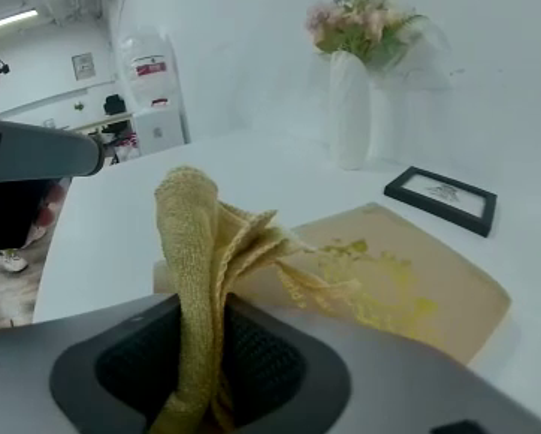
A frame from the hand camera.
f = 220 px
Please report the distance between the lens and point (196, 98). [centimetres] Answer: Measured from the camera, point (196, 98) is 104.2 cm away.
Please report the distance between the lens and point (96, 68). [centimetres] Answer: Measured from the camera, point (96, 68) is 329.5 cm away.
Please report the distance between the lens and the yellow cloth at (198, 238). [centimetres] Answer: Measured from the camera, the yellow cloth at (198, 238) is 9.7 cm away.
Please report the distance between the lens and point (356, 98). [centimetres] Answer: Measured from the camera, point (356, 98) is 34.6 cm away.
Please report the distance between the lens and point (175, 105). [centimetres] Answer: Measured from the camera, point (175, 105) is 125.3 cm away.
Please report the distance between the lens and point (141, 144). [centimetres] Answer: Measured from the camera, point (141, 144) is 120.3 cm away.
